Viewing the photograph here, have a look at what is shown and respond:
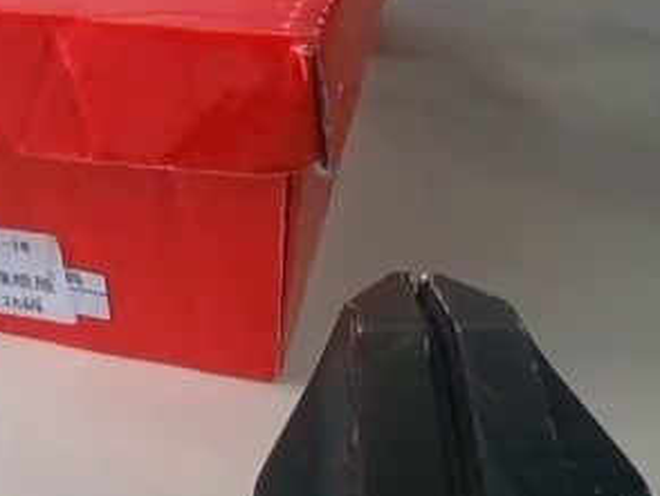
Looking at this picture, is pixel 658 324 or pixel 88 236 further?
pixel 658 324

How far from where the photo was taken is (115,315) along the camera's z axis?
195mm

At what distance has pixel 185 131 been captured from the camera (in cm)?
15.5

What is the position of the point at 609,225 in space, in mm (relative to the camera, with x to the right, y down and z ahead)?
(79, -6, 251)

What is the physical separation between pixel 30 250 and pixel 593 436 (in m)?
0.14

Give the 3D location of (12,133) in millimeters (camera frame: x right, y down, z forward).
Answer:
(-58, -21, 161)

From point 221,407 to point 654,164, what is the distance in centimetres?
15.9

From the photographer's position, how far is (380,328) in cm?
7.7

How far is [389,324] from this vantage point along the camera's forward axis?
7.8 cm

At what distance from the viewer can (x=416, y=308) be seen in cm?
8.0

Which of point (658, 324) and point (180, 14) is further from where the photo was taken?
point (658, 324)

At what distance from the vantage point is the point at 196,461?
186 millimetres

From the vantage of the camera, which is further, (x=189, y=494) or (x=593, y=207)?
(x=593, y=207)

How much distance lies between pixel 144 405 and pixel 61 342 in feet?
0.09

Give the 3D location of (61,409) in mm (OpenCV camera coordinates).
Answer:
(-59, 35, 192)

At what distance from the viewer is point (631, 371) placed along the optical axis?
21.4 centimetres

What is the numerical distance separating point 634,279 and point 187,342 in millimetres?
121

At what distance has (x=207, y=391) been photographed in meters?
0.20

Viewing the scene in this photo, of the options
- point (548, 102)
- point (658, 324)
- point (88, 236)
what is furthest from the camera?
point (548, 102)

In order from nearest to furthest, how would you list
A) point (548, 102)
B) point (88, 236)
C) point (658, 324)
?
point (88, 236) → point (658, 324) → point (548, 102)

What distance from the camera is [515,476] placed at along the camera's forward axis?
0.06 meters

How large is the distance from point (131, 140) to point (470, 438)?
0.11m
